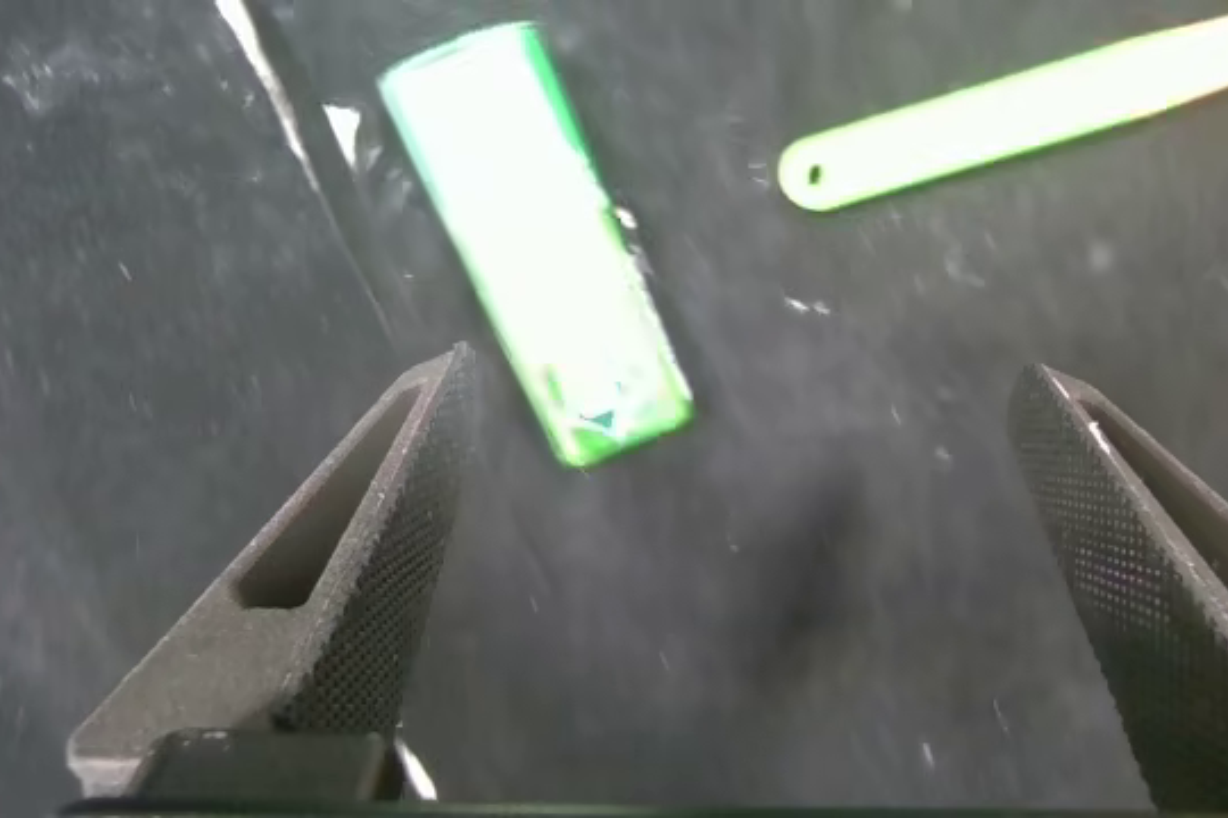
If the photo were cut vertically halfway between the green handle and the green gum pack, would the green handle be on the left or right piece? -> right
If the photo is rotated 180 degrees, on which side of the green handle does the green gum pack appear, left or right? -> right
